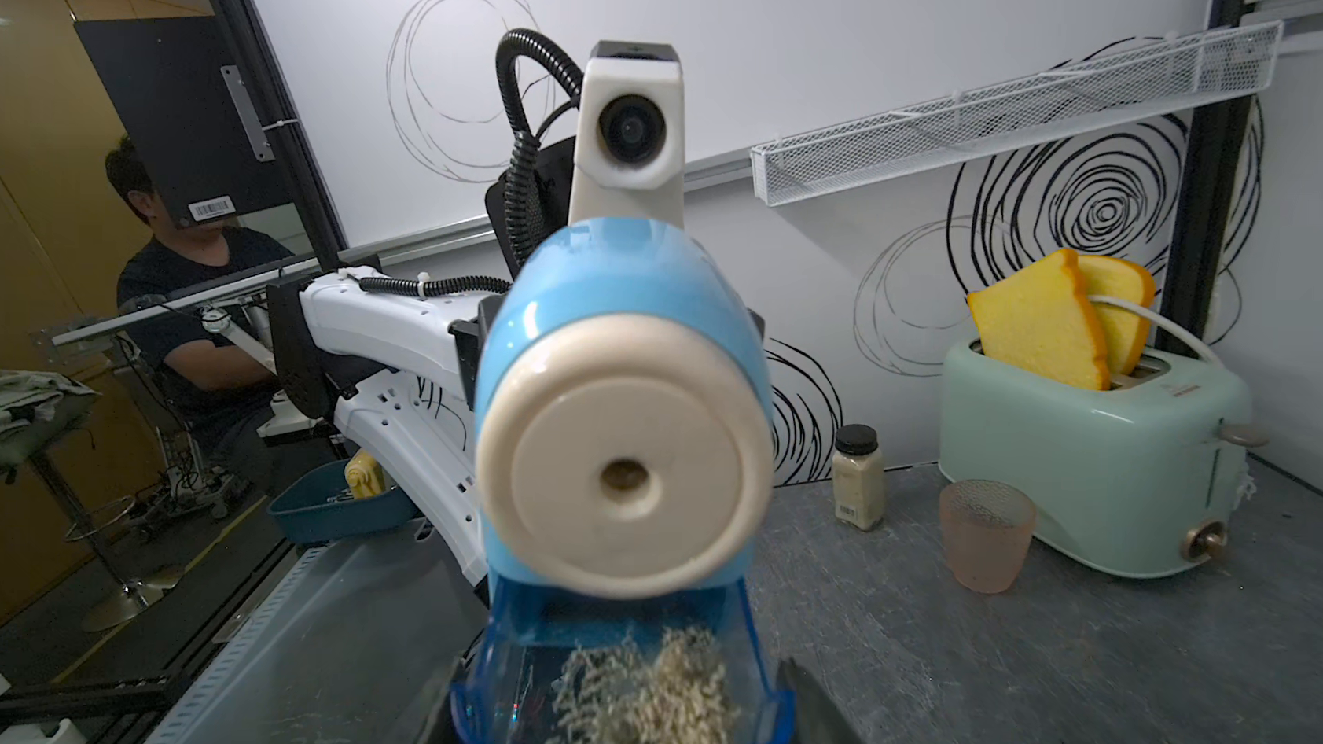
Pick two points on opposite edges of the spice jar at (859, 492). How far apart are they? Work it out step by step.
Actual size ≈ 11.5 cm
Edges: (855, 424), (862, 530)
Apparent size = √((862 - 855)² + (530 - 424)²) = 106 px
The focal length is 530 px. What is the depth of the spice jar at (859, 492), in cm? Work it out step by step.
Depth = focal length · actual size / apparent size = 530 · 11.5 / 106 = 57.5 cm
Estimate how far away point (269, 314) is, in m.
0.433
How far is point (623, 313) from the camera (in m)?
0.082
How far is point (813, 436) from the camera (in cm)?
75.4
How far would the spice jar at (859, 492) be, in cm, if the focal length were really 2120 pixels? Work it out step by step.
Depth = focal length · actual size / apparent size = 2120 · 11.5 / 106 = 230.0 cm
